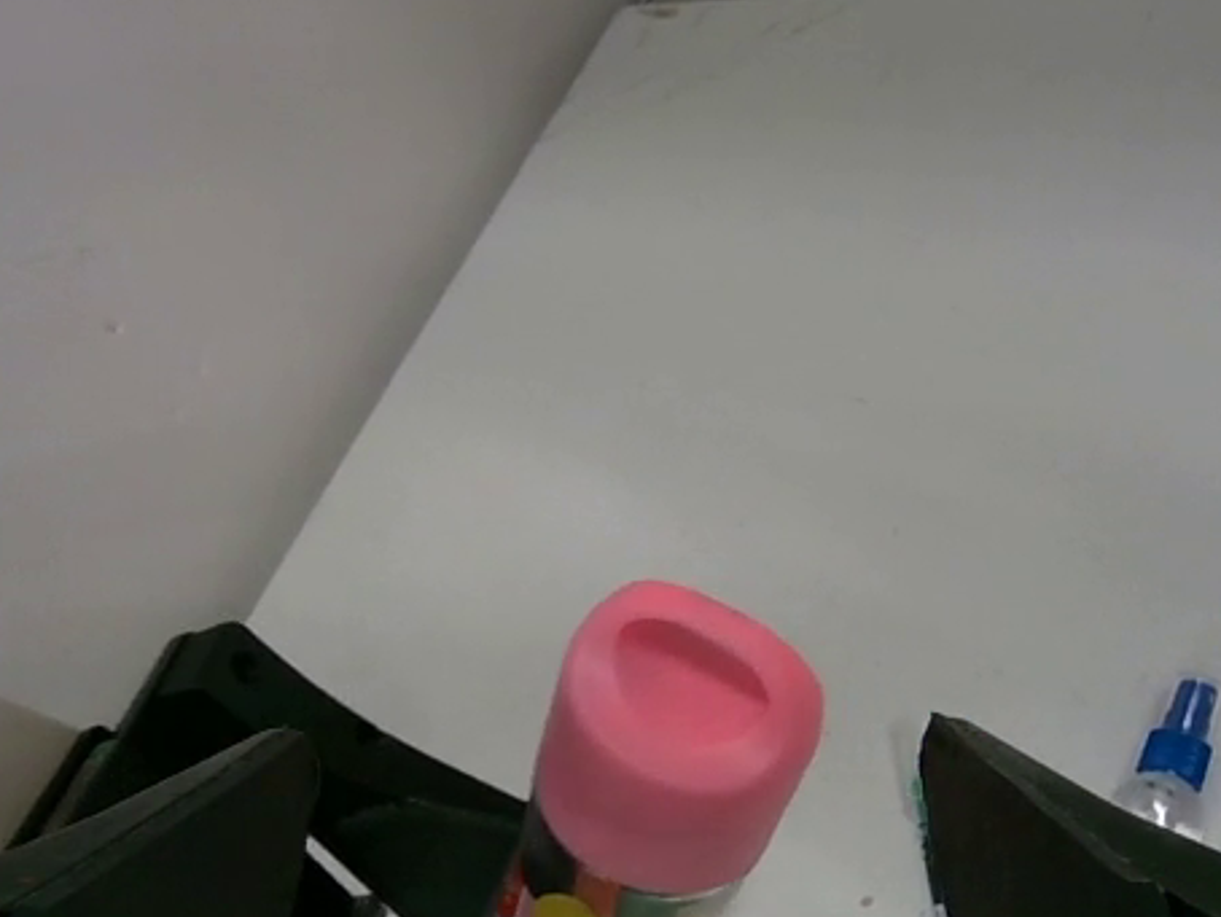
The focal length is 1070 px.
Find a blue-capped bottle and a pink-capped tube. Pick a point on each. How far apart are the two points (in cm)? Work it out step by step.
Blue-capped bottle: at (1165, 789), depth ≈ 37.6 cm
Pink-capped tube: at (687, 711), depth ≈ 16.4 cm
Difference in the image plane ≈ 18.3 cm
Depth difference = 37.6 - 16.4 = 21.2 cm
Straight-line distance = √(difference in the image plane² + depth difference²) = √(18.3² + 21.2²) = 28.0 cm
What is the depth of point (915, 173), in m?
0.588
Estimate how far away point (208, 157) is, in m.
0.705
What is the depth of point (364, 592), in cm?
71.8
